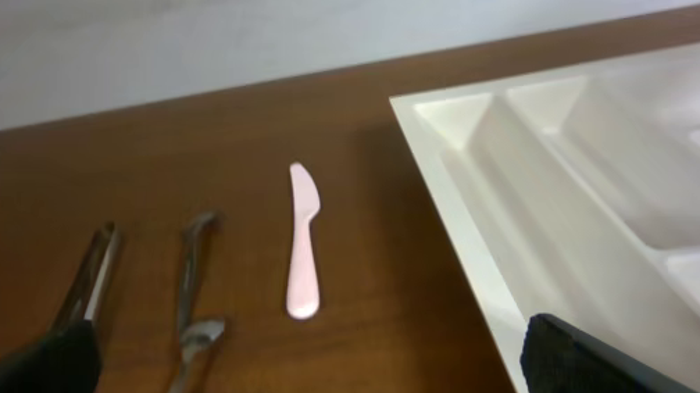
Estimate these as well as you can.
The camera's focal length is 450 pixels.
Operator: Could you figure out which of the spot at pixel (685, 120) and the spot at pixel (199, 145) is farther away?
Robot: spot at pixel (199, 145)
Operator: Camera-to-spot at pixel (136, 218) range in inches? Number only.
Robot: 15.5
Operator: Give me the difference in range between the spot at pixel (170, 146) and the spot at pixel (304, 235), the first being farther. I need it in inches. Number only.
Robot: 5.4
